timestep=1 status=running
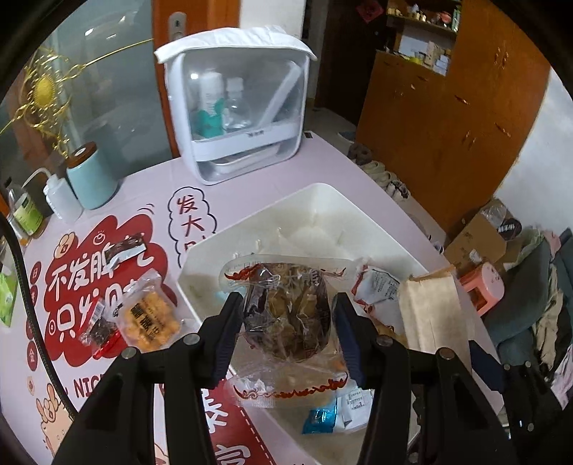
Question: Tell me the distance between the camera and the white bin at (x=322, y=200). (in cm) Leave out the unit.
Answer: 33.1

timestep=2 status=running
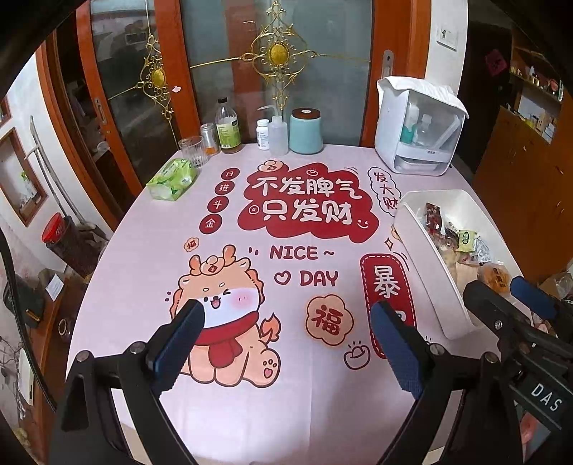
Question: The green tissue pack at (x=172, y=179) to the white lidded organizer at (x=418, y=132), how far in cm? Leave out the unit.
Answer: 73.4

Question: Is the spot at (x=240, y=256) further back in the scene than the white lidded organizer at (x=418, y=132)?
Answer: No

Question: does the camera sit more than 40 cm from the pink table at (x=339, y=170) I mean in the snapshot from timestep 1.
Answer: Yes

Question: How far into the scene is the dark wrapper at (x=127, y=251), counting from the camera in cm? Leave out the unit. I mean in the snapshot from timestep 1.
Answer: 30.6

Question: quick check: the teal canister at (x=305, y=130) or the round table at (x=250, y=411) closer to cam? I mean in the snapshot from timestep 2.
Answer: round table

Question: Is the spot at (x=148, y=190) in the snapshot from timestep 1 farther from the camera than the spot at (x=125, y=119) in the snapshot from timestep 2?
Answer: No

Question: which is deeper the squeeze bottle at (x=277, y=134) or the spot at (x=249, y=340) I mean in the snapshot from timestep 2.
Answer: squeeze bottle at (x=277, y=134)

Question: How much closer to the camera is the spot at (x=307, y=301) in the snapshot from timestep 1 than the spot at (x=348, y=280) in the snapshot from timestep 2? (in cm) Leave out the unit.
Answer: 29.1

